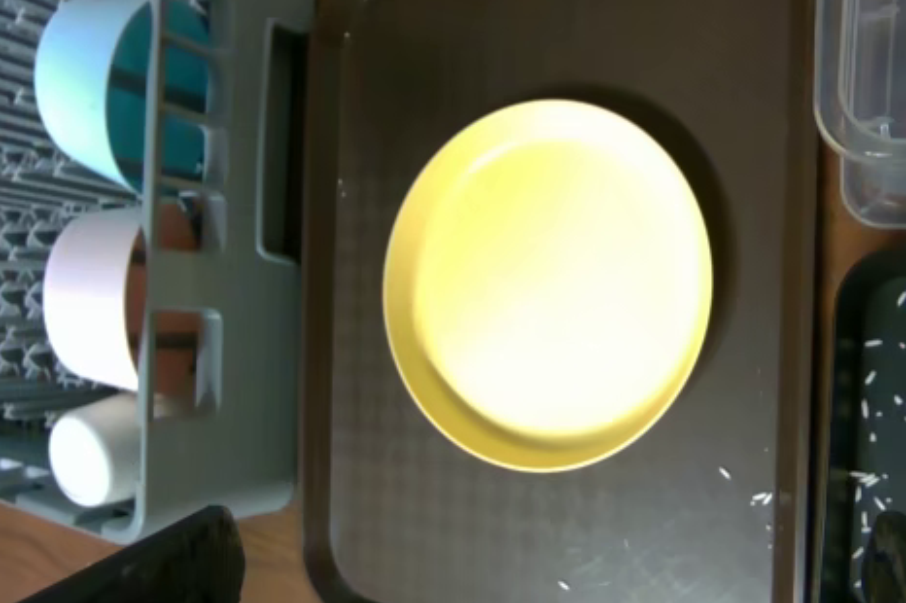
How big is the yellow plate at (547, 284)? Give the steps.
Real size ≈ 19.2 cm
Opposite edges: (547, 102), (547, 471)
Size in pixels = 471 − 102 = 369 px
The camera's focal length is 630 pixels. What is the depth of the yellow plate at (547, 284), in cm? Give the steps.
Distance from the camera = focal length × real size ÷ size in pixels = 630 × 19.2 ÷ 369 = 32.8 cm
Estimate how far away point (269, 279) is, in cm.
40.1
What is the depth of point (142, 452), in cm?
34.0
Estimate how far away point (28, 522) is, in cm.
59.2
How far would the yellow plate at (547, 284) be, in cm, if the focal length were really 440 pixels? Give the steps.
Distance from the camera = focal length × real size ÷ size in pixels = 440 × 19.2 ÷ 369 = 22.9 cm
